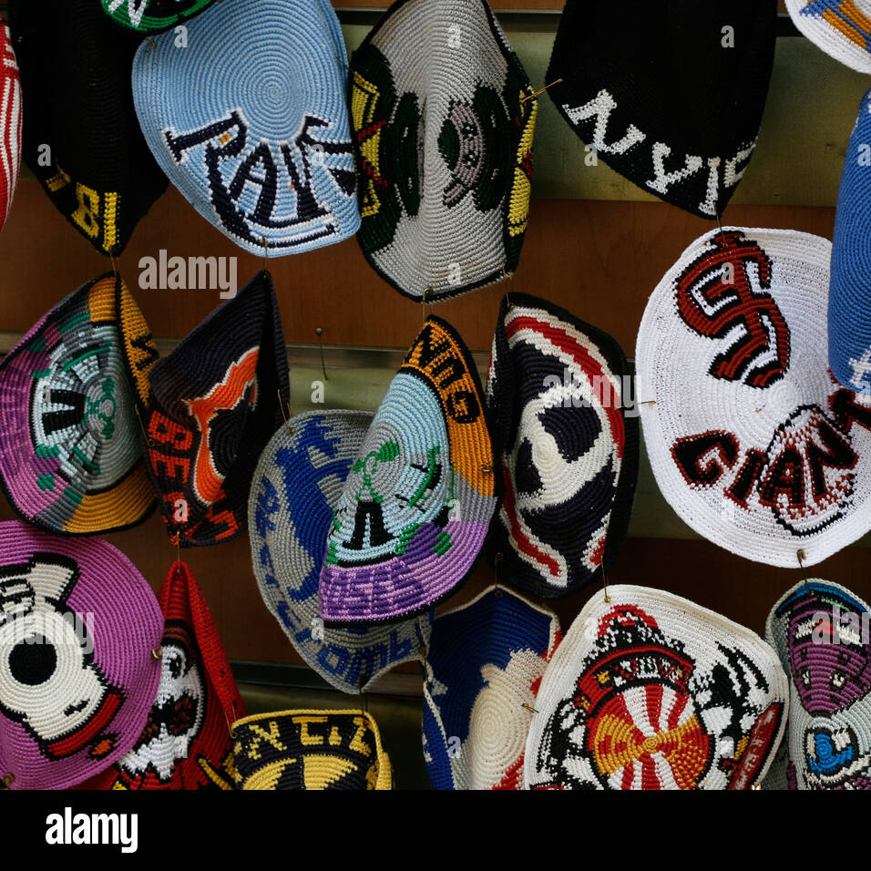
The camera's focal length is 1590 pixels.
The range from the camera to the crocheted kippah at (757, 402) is 0.794 m.
